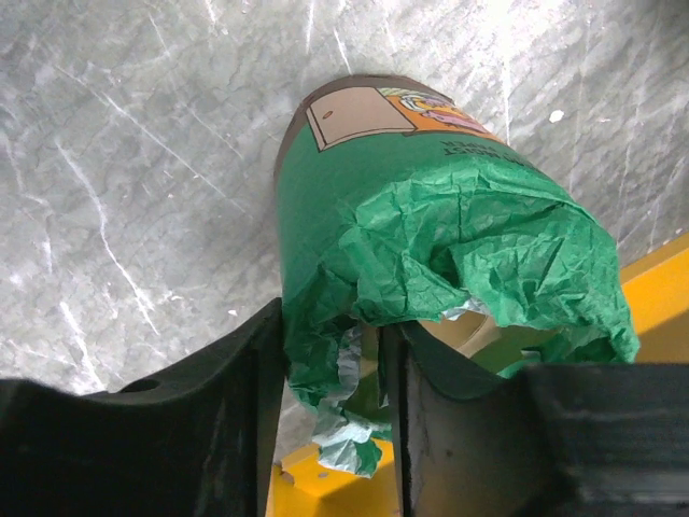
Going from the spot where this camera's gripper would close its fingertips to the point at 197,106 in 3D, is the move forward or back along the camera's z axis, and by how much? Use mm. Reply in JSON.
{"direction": "forward", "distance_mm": 47}

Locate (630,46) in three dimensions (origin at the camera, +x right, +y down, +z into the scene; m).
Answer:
(0.139, -0.105, 0.210)

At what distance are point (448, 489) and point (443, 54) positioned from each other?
0.191 meters

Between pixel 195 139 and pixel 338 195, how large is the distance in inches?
4.78

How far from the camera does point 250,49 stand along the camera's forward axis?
18.6 centimetres

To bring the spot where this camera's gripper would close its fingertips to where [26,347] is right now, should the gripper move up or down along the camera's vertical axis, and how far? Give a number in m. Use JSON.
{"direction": "down", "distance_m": 0.042}

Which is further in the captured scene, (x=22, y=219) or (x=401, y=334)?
(x=22, y=219)

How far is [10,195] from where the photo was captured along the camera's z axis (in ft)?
0.683

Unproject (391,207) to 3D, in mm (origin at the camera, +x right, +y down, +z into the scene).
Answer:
(10, -12, 109)

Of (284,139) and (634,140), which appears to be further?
(634,140)

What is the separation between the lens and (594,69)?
0.702ft

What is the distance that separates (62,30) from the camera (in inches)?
6.77

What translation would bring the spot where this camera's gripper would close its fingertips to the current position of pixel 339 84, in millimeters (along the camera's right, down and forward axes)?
(-3, -95, 43)

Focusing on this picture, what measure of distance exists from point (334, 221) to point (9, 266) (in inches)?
8.67

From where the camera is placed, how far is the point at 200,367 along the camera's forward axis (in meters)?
0.083

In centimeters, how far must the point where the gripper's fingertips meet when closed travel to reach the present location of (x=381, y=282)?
4.4

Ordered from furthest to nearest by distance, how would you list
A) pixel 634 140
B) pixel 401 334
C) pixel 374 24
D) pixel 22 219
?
1. pixel 634 140
2. pixel 22 219
3. pixel 374 24
4. pixel 401 334

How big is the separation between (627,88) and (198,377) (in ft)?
0.829

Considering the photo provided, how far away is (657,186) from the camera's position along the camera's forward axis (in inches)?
10.39

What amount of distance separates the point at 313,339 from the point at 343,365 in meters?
0.015

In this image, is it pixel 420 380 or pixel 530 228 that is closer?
pixel 420 380

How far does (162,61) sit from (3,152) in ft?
0.291

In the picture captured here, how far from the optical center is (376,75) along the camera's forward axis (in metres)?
0.197

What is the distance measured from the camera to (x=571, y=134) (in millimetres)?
233

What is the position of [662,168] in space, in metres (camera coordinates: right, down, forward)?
(0.190, -0.053, 0.257)

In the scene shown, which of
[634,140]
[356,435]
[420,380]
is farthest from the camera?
[634,140]

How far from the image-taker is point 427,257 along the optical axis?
0.370 feet
